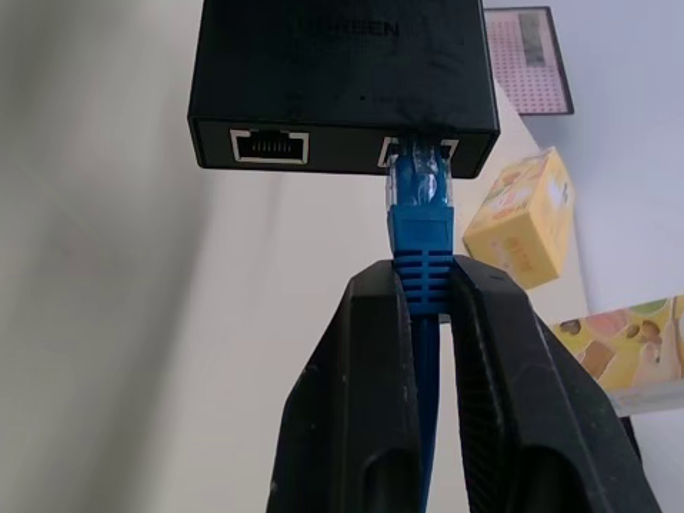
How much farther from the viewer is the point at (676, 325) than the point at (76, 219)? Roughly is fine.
9 inches.
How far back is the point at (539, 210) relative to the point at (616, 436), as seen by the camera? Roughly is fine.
16 inches.
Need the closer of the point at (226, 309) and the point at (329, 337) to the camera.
The point at (329, 337).
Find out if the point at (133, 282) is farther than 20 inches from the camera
Nope.
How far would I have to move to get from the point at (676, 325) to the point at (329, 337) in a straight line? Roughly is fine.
16 inches.
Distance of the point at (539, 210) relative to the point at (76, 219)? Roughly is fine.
15 inches.
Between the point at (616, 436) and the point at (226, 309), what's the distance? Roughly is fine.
7 inches.
